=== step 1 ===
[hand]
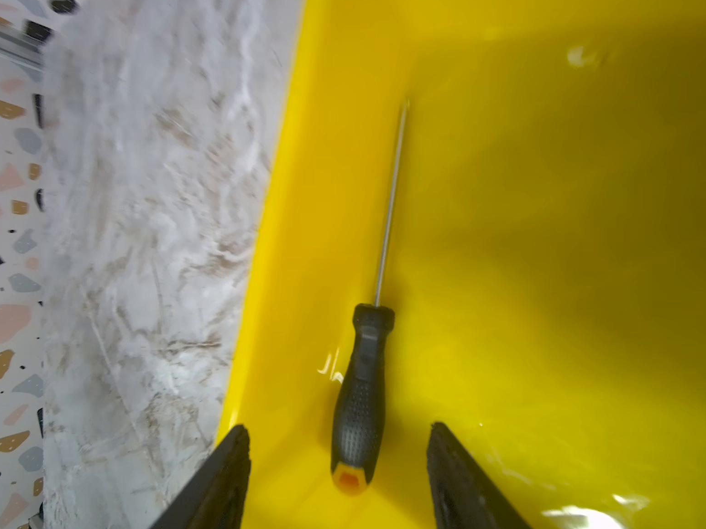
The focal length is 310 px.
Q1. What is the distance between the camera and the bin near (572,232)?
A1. 12.6 cm

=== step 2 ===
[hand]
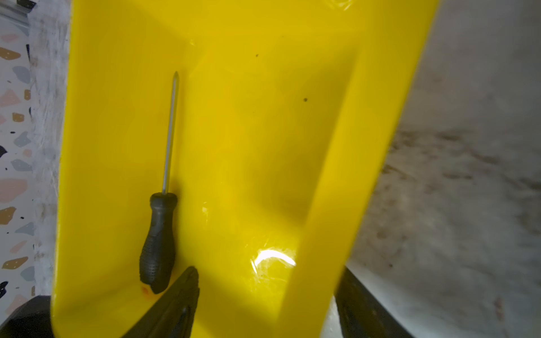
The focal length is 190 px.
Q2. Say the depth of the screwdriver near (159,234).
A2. 15.6 cm

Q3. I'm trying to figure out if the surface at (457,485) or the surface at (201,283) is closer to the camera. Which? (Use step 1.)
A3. the surface at (457,485)

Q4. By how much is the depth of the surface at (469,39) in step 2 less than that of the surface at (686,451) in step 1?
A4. 3.1 cm

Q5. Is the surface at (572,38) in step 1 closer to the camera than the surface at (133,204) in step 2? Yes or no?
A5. yes

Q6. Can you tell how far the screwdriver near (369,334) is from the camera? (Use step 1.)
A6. 14.6 cm

